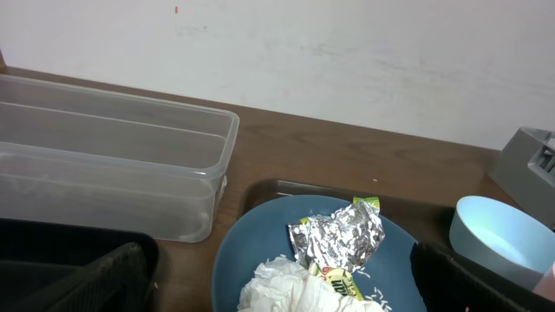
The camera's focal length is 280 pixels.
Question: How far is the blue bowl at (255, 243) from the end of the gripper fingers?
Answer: approx. 18.5 centimeters

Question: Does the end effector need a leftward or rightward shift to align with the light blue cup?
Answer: right

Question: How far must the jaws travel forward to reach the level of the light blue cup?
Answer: approx. 20.7 centimeters

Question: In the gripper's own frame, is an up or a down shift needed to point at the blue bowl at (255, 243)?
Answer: down

